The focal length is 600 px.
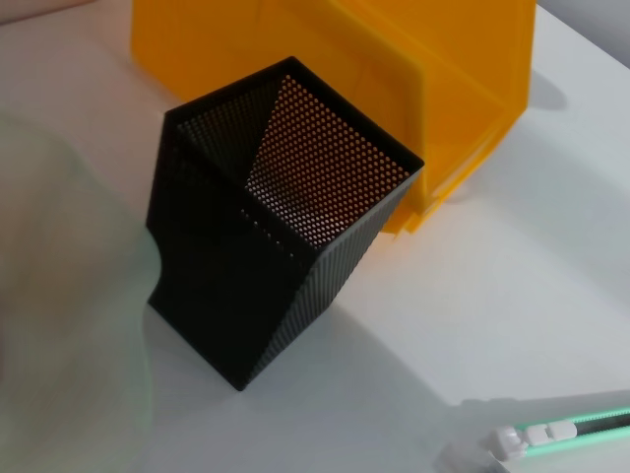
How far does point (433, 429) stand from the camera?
28.9cm

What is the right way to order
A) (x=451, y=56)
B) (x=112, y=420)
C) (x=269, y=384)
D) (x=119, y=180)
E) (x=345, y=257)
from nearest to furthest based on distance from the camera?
(x=112, y=420) < (x=345, y=257) < (x=269, y=384) < (x=119, y=180) < (x=451, y=56)

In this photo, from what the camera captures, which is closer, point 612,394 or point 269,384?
point 269,384

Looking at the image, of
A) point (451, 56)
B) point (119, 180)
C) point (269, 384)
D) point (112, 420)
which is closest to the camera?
point (112, 420)

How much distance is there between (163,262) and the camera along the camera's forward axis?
249mm

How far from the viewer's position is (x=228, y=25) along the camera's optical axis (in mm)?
309

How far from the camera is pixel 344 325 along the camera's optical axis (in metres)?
0.310

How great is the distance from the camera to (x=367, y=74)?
0.271 m

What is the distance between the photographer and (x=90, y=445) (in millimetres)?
204

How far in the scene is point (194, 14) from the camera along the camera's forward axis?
0.321m

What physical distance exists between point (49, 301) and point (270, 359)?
0.096 meters

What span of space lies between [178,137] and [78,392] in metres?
0.102

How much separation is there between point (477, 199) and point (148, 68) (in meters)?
0.230

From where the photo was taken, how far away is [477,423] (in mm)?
300

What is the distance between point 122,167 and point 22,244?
0.085 m

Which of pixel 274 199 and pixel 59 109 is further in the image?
pixel 59 109

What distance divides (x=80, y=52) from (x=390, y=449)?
0.289 meters

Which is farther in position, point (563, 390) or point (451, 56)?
point (451, 56)

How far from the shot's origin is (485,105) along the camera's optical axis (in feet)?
1.231

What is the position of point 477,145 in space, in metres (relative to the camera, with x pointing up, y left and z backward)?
(0.053, -0.096, -0.341)

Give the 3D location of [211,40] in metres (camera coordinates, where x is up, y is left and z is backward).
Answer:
(0.107, 0.052, -0.324)

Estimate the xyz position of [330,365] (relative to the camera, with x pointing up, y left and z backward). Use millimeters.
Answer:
(-61, -11, -293)

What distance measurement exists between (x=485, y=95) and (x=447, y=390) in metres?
0.185
